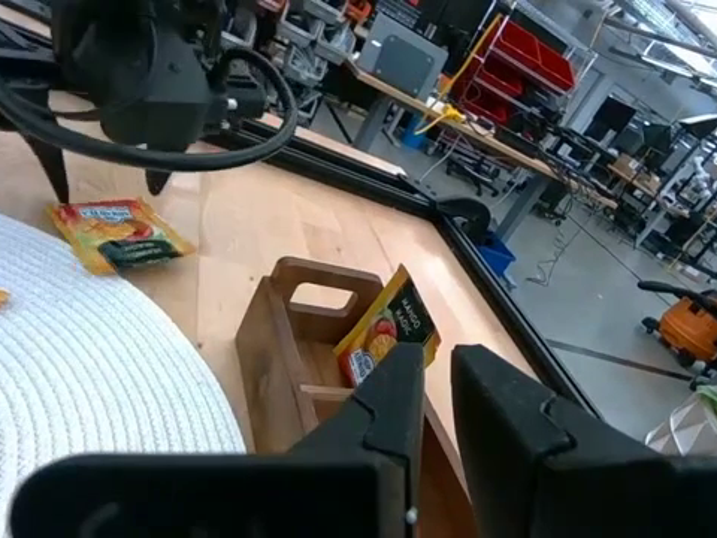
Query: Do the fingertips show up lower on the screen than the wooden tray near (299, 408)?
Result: no
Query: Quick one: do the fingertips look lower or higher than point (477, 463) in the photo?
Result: higher
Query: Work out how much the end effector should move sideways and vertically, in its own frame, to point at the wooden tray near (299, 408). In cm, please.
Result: 5.1 cm left and 7.6 cm down
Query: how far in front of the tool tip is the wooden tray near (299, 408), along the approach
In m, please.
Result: 0.083 m
